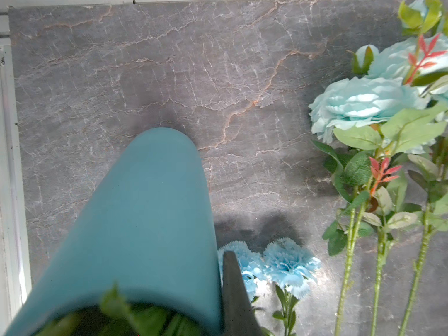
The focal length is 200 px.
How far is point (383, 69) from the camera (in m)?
0.203
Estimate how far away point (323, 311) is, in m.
0.295
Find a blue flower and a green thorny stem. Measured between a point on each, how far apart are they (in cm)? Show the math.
Blue flower: pixel (291, 264), depth ≈ 24.0 cm
Green thorny stem: pixel (354, 219), depth ≈ 22.8 cm
Difference in the image plane ≈ 8.8 cm
Depth difference = 24.0 - 22.8 = 1.2 cm
Distance = √(difference in the image plane² + depth difference²) = √(8.8² + 1.2²) = 8.9 cm
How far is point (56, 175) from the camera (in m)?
0.279
